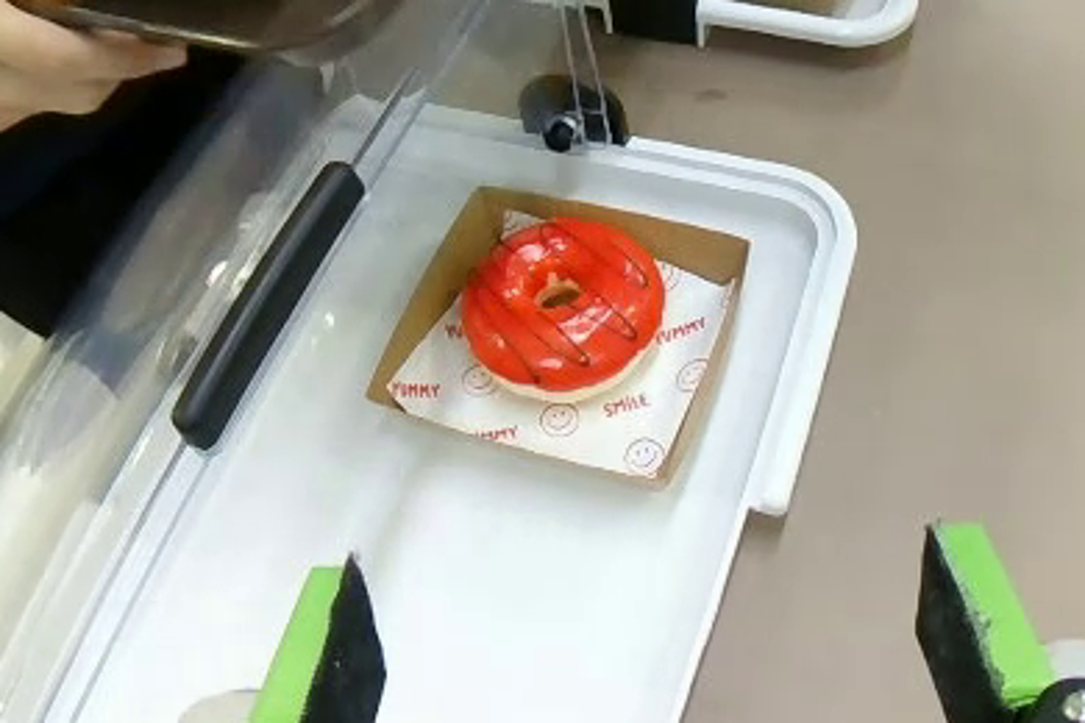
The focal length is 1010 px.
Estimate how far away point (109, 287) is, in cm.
31.6
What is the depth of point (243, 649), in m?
0.39
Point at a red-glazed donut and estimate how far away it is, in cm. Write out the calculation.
Position in the image: (563, 301)
Edge pixels: (495, 375), (630, 239)
Span in the image = √((630 − 495)² + (375 − 239)²) = 192 px
Physical span ≈ 9.0 cm
Depth = focal length × physical span ÷ span in the image = 1010 × 9.0 ÷ 192 = 47.3 cm
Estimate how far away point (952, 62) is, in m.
0.58
